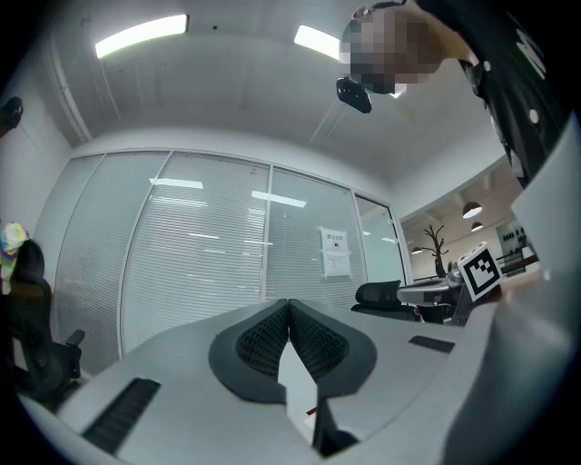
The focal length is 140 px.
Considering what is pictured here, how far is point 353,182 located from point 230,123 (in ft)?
6.105

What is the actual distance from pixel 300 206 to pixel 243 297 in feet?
3.024

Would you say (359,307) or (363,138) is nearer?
(359,307)

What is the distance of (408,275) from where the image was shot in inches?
62.17

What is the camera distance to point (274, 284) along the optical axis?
968mm

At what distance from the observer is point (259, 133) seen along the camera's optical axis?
1511mm

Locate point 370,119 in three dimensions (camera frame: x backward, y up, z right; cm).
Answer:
(-159.6, 177.7, 131.5)

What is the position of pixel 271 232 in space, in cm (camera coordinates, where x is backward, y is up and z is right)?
(-110.7, -0.7, -12.5)

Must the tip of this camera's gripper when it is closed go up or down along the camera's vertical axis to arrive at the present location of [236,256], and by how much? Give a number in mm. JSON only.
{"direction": "down", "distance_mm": 124}

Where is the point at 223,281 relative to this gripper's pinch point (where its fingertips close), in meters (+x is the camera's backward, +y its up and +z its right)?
(-0.750, -0.289, -0.442)

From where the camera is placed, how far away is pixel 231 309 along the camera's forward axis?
0.811 metres

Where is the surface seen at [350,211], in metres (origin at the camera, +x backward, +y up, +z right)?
(-1.541, 0.250, 0.759)

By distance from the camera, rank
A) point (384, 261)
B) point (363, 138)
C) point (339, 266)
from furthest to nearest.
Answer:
point (363, 138)
point (384, 261)
point (339, 266)

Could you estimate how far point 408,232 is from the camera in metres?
2.014

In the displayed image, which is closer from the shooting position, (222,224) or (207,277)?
(207,277)

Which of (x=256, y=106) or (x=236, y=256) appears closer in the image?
(x=236, y=256)

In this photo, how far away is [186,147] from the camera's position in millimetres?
1100

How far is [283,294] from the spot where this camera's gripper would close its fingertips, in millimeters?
948

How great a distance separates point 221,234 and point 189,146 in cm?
106.9

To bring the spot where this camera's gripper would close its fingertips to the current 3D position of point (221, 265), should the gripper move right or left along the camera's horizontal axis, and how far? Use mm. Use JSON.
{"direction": "left", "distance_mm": 464}

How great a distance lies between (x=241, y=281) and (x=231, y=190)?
0.761 metres

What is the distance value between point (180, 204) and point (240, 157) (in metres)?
0.729

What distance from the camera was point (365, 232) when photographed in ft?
5.018

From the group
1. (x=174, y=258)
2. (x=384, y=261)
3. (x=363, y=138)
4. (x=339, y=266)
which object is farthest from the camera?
(x=363, y=138)

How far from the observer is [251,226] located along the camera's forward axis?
1.066 metres

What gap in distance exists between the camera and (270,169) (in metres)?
1.330

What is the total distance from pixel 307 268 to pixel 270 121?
206.5 centimetres
